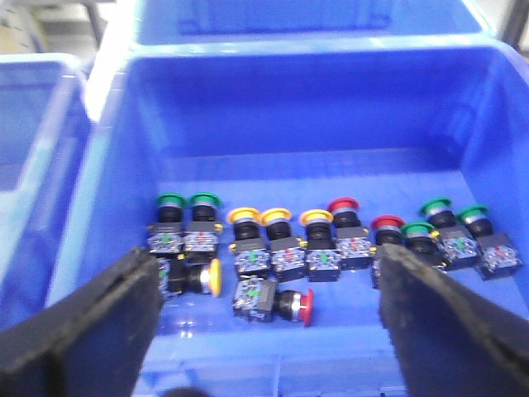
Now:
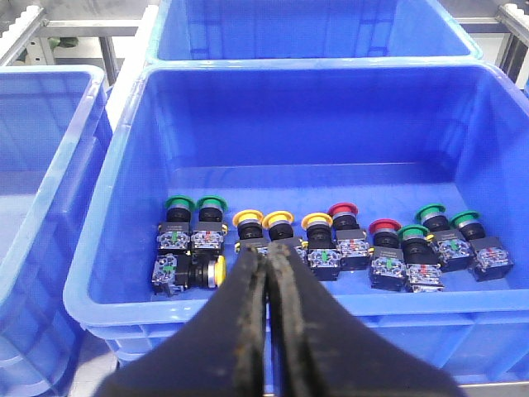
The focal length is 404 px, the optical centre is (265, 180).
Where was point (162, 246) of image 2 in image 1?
[153, 249]
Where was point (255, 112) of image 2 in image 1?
[249, 100]
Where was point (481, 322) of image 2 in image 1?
hidden
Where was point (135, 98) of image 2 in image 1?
[116, 94]
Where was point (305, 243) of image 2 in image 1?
[304, 243]
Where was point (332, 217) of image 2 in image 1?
[332, 214]
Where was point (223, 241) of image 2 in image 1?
[218, 242]
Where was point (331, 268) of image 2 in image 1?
[331, 270]
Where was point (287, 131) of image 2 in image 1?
[283, 119]
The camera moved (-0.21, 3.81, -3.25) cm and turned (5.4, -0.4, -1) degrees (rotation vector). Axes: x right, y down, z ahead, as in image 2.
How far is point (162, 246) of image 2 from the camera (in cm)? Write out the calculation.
In image 1: (153, 249)
Lens distortion: small
Without the rotation = (153, 249) rotated by (-5.4, 0.4, 1) degrees = (152, 287)
Parallax in y = 287 - 246 = 41 px
Pixels from centre = 287 - 180 = 107 px
Depth = (focal length * move down - pixels from centre * move ahead) / parallax = (404 * 3.81 - 107 * (-3.25)) / 41 = (1539.24 - (-347.75)) / 41 = 1886.99 / 41 = 46.0 cm
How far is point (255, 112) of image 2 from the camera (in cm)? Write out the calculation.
In image 1: (249, 100)
Lens distortion: small
Without the rotation = (249, 100) rotated by (-5.4, 0.4, 1) degrees = (253, 139)
Parallax in y = 139 - 112 = 27 px
Pixels from centre = 139 - 180 = -41 px
Depth = (focal length * move down - pixels from centre * move ahead) / parallax = (404 * 3.81 - (-41) * (-3.25)) / 27 = (1539.24 - 133.25) / 27 = 1405.99 / 27 = 52.1 cm
